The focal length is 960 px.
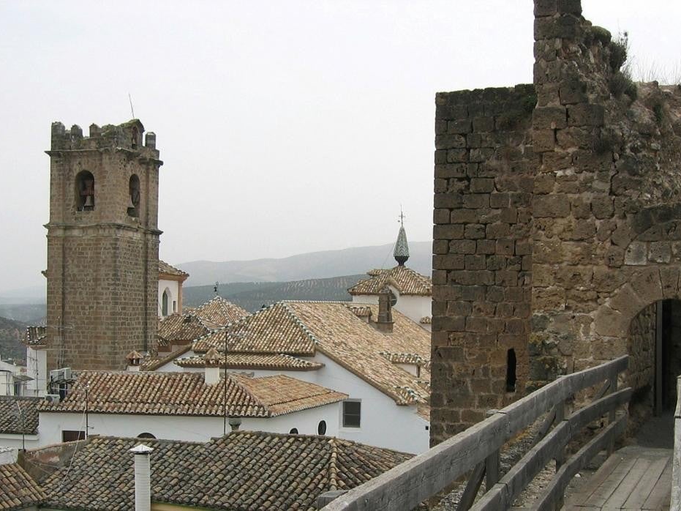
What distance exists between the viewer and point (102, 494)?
20285 millimetres

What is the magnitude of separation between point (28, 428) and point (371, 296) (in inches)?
968

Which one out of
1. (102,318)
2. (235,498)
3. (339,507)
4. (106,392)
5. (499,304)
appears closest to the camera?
(339,507)

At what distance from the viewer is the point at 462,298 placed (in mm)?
9522

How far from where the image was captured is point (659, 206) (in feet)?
24.7

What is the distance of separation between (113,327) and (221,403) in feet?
44.2

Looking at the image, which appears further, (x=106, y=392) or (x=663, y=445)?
(x=106, y=392)

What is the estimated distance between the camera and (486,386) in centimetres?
952

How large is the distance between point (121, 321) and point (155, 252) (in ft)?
14.4

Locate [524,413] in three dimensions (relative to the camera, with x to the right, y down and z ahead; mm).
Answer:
(912, 783, 4740)

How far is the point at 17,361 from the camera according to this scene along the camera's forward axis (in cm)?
7213

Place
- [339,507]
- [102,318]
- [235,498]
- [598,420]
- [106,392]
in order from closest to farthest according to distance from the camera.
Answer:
[339,507], [598,420], [235,498], [106,392], [102,318]

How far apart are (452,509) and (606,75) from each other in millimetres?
4827

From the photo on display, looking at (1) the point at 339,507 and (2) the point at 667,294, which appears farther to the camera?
(2) the point at 667,294

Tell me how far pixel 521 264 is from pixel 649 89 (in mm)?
2062

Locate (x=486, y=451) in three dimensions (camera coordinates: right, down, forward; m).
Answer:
(0.63, 0.84, 4.10)

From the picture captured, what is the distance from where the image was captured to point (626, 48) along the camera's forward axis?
29.5ft

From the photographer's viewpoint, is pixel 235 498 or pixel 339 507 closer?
pixel 339 507

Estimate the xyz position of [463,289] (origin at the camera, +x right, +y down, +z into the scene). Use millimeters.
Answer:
(1224, 339, 9522)

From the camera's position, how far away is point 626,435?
764 cm

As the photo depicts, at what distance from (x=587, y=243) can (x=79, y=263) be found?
115ft

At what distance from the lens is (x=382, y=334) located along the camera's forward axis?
140ft

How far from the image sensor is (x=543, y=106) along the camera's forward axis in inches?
322
